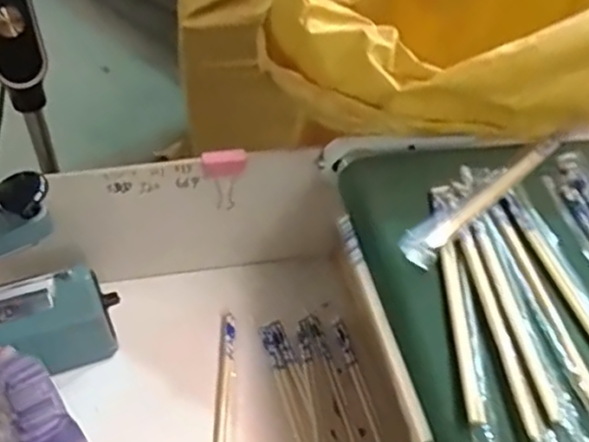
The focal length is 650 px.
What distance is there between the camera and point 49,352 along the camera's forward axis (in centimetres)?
58.0

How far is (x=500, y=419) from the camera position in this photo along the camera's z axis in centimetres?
41.5

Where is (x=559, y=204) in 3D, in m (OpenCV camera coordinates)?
(0.218, -0.009, 0.573)

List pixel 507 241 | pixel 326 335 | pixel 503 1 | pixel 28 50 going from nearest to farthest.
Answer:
pixel 507 241, pixel 326 335, pixel 28 50, pixel 503 1

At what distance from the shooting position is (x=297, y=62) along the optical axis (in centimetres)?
64.2

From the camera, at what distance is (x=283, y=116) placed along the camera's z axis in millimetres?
1477

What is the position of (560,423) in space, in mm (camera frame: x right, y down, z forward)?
(168, 130, 417)

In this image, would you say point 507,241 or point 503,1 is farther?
point 503,1

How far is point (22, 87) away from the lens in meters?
0.754

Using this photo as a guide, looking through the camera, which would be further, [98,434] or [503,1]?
[503,1]

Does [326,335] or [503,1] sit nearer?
[326,335]

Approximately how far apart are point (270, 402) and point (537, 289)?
0.815 ft

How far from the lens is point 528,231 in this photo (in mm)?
548

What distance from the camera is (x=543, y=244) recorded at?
541mm

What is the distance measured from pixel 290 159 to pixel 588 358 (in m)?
0.317

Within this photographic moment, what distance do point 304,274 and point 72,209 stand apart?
251 millimetres

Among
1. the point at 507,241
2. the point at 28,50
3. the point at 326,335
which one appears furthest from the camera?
the point at 28,50

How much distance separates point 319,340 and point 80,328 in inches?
9.04

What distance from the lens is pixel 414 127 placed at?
0.633 m

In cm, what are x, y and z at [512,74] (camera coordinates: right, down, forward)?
(17.1, -11.2, 56.3)

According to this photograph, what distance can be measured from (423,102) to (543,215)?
146 millimetres

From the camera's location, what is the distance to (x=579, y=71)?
58.7cm

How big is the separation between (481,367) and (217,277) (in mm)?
330
